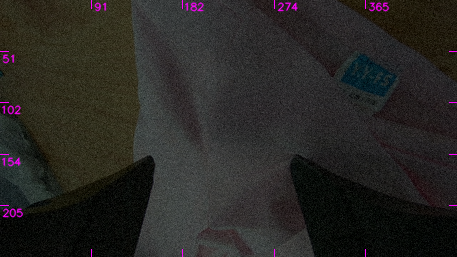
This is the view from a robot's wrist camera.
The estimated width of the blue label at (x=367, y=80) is 2.6 cm.
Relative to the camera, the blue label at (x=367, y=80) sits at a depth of 10.6 cm.
